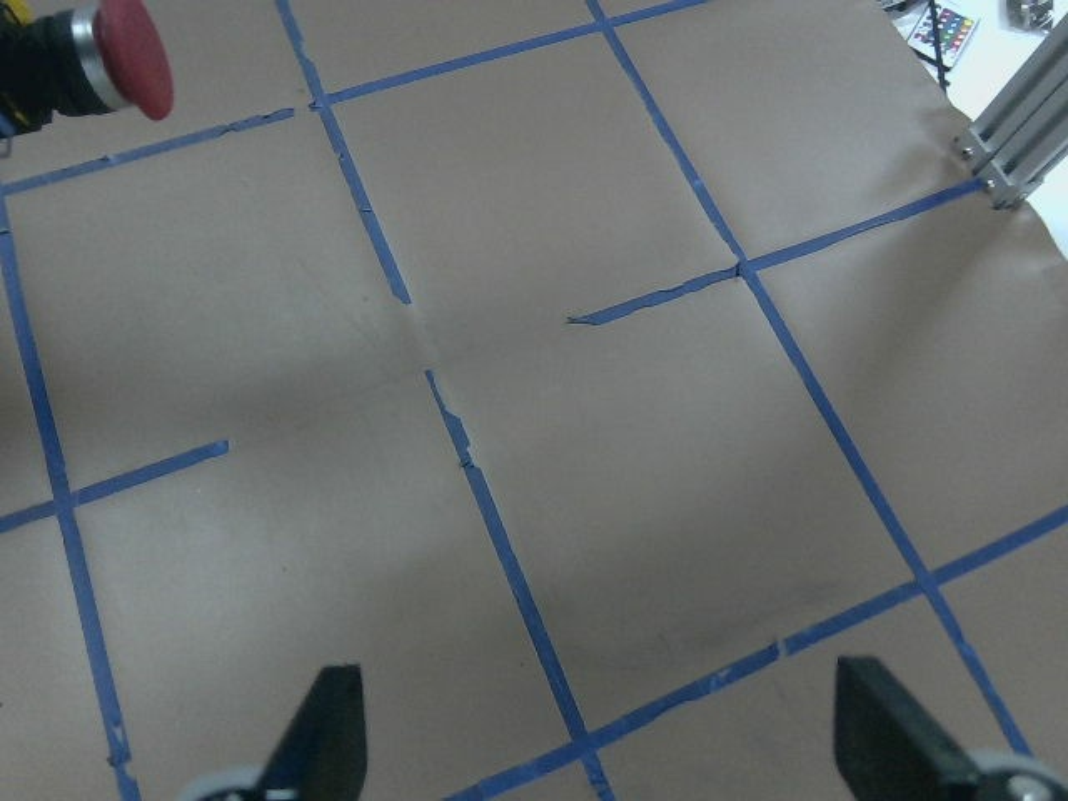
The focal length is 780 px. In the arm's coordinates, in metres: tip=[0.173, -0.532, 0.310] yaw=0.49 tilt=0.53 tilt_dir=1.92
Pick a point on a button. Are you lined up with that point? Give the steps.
Button: at (120, 60)
Going straight down, the gripper lands at: (522, 723)
Error right in the picture ≈ -0.131 m
Error up in the picture ≈ 0.174 m
Picture right, in the arm's axes = (cos(yaw), sin(yaw)) = (cos(0.49), sin(0.49)) = (0.882, 0.471)
Picture up, in the arm's axes = (-sin(yaw), cos(yaw)) = (-0.471, 0.882)
Move = error right × picture right + error up × picture up = -0.131 × (0.882, 0.471) + 0.174 × (-0.471, 0.882) = (-0.197, 0.092) m
Goal = tip + move = (0.173, -0.532) + (-0.197, 0.092) = (-0.024, -0.440) m
Length of the move = √((-0.197)² + 0.092²) = 0.217 m
Lined up (within 0.02 m)? 0.217 ≥ 0.02, so no
